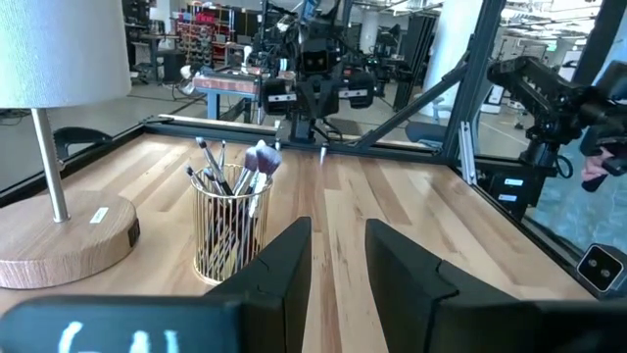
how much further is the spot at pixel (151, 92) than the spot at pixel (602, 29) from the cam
3.23m
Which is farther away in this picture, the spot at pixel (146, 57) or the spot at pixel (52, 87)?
the spot at pixel (146, 57)
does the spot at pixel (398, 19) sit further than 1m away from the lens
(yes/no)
yes
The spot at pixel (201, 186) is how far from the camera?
0.29m
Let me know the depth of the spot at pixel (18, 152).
1.99m
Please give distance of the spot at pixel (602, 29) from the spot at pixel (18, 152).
2.82m
